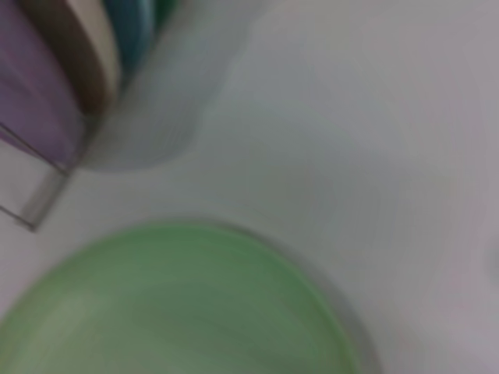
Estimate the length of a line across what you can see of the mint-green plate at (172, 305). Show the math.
Real size ≈ 16.2 cm
Edge pixels: (22, 298), (321, 298)
Size in the image = 321 - 22 = 299 px
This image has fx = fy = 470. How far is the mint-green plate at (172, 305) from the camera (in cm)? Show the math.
Distance = focal length × real size / size in the image = 470 × 16.2 / 299 = 25.5 cm
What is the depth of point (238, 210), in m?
0.260
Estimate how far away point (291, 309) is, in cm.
22.8
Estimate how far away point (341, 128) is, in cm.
26.9
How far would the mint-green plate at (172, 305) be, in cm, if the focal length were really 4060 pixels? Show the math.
Distance = focal length × real size / size in the image = 4060 × 16.2 / 299 = 220.0 cm
